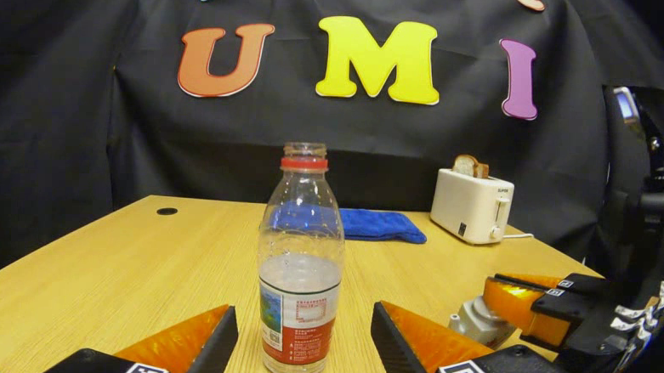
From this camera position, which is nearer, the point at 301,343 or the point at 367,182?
the point at 301,343

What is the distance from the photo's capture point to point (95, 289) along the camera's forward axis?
223mm

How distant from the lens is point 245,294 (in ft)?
0.983

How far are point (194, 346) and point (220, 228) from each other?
0.448 metres

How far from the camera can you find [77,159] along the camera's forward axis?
1.784 feet

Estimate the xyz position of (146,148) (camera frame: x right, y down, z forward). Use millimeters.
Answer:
(-566, -144, 691)

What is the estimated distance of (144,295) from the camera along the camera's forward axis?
247 millimetres

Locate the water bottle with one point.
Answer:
(302, 270)

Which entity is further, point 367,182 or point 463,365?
point 367,182

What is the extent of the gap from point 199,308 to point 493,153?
2.712ft

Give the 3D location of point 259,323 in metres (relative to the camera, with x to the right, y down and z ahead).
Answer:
(-0.075, 0.166, 0.249)

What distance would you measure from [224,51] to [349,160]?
0.509 m

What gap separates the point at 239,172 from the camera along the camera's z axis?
69.8 cm

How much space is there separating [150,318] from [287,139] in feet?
1.828

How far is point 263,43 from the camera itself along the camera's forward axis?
0.650 m

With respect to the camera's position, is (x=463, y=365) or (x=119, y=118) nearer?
(x=463, y=365)

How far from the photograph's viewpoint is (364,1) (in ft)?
2.041

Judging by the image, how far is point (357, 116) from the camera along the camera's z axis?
0.669m
